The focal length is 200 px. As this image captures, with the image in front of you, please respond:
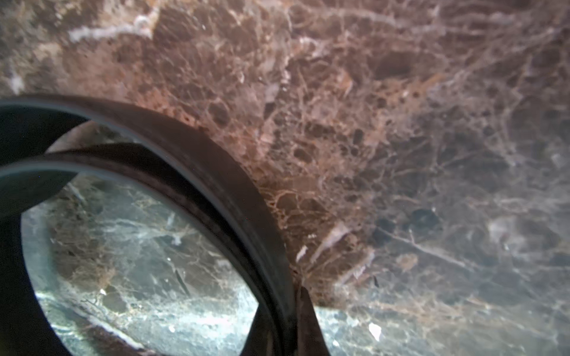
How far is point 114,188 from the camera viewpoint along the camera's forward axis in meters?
0.10

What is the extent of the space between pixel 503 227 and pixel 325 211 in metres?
0.07

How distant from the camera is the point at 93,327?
0.12 meters

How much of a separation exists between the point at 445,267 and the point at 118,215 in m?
0.16

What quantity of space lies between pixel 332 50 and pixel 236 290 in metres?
0.11

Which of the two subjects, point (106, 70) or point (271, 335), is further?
point (106, 70)

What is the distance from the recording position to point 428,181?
8.0 centimetres

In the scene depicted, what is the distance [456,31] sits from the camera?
70 millimetres

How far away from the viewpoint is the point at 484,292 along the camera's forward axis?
8.5cm

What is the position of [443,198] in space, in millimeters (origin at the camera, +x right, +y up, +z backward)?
(65, -6, -80)

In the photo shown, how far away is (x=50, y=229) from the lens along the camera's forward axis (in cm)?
11.5

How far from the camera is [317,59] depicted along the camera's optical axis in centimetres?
7.8

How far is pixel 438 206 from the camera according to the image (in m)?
0.08

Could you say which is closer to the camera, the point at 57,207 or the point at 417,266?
the point at 417,266

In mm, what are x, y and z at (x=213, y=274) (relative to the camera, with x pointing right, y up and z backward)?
(-36, -45, -104)

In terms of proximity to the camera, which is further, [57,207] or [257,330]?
[57,207]

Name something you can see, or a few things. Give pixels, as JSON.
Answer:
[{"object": "black belt", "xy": [222, 172]}]
